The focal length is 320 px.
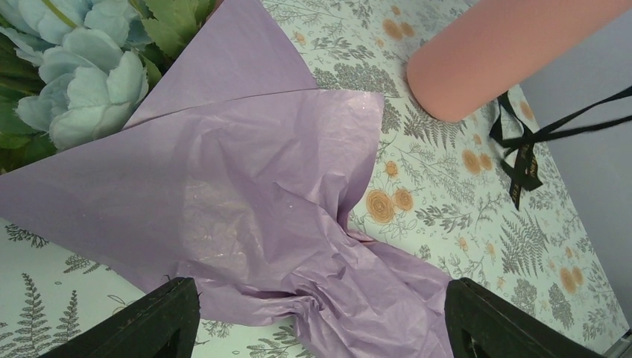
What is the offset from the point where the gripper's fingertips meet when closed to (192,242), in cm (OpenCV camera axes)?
(-6.8, -0.1, 7.6)

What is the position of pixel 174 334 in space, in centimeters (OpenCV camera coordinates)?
(-3.6, 4.0, 8.1)

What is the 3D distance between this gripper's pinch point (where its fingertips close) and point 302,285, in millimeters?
136

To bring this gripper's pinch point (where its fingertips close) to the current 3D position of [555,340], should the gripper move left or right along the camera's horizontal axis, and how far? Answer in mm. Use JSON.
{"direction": "right", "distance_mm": 42}

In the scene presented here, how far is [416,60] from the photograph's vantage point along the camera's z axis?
450mm

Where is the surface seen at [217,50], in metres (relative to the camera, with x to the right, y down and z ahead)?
(-0.058, -0.074, 0.186)

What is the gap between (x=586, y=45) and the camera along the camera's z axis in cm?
65.0

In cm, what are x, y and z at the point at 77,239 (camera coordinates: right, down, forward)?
(-12.8, 3.3, 17.1)

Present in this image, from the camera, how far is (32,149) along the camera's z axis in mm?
179

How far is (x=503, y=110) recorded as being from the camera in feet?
1.993

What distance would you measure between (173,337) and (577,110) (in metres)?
0.840

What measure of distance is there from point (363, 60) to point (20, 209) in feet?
1.288

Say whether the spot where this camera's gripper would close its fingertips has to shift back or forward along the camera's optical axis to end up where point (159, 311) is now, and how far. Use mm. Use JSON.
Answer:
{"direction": "back", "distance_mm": 21}

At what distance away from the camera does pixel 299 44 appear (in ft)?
1.263

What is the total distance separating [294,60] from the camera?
0.238 m

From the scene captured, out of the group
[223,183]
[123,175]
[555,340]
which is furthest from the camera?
[223,183]

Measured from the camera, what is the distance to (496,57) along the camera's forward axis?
373 millimetres

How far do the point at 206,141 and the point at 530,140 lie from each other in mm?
628

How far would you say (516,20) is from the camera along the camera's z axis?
344 mm

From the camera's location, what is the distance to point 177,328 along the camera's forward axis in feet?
0.271

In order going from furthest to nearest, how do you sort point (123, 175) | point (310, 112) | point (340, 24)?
point (340, 24), point (310, 112), point (123, 175)

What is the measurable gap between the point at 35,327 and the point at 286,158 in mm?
180

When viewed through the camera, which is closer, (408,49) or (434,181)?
(434,181)

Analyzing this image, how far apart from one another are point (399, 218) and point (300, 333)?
0.187m

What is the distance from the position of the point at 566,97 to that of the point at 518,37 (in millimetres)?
453

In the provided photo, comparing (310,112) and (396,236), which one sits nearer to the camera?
(310,112)
